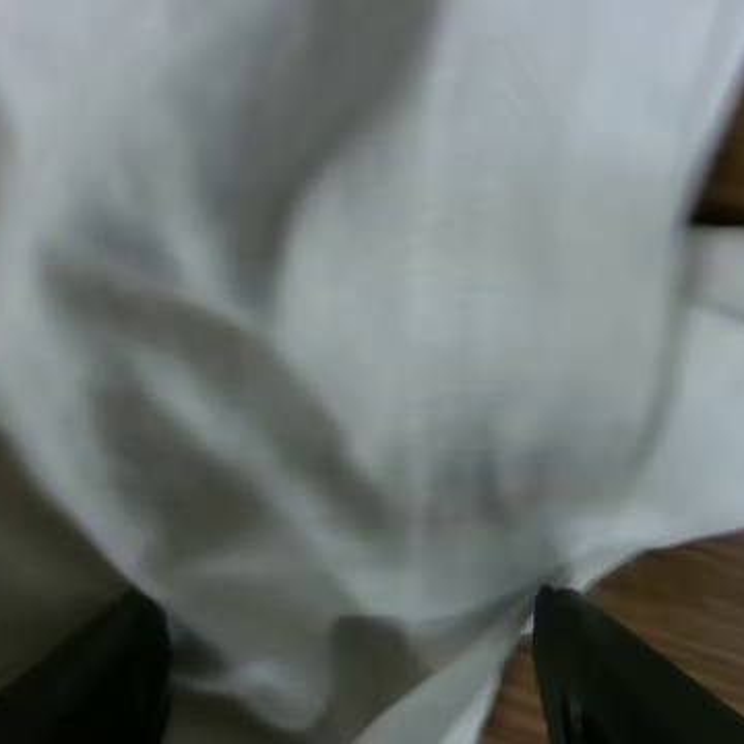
Does the hand's line of travel pass the white fabric near <375, 370> at a distance of 2 centimeters or less?
A. No B. Yes

A

